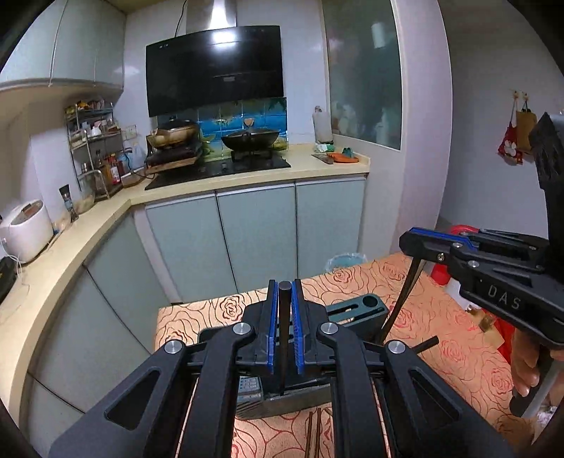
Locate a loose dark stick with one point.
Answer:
[428,342]

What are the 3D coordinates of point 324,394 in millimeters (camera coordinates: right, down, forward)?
(52, 194, 206)

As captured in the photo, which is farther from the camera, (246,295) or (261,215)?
(261,215)

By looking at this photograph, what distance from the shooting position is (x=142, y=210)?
883 mm

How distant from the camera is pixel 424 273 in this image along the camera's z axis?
0.470 meters

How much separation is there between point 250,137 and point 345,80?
0.686 meters

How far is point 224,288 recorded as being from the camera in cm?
121.8

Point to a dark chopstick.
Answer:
(284, 338)

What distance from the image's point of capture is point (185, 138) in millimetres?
968

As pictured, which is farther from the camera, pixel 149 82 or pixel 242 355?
pixel 149 82

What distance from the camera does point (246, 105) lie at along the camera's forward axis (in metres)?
1.223

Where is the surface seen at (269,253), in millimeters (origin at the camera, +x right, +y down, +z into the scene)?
(-61, 107, 1150)

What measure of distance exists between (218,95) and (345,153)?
2.681 ft

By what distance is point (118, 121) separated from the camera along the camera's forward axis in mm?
1030

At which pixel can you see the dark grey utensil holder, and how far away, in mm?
(353,312), 218 mm

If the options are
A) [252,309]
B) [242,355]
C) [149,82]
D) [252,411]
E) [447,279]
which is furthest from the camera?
[149,82]

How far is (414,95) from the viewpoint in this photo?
0.587 meters

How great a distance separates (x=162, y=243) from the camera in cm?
99.1

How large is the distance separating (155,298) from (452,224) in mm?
2570

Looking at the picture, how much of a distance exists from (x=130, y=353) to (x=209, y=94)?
1.382 metres
